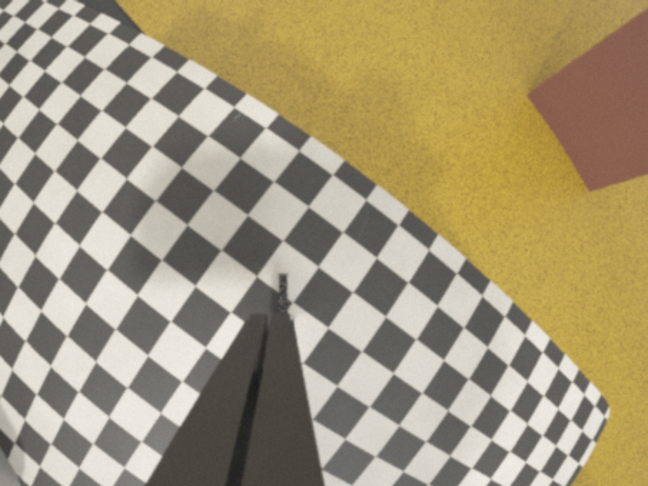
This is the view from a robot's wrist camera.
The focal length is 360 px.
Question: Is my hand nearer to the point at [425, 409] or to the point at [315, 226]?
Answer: the point at [315, 226]

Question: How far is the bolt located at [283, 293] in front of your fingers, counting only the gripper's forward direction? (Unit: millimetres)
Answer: 22mm

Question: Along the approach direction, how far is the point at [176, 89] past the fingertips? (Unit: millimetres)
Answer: 53mm

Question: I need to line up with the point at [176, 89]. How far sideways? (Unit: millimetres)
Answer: left: 42mm

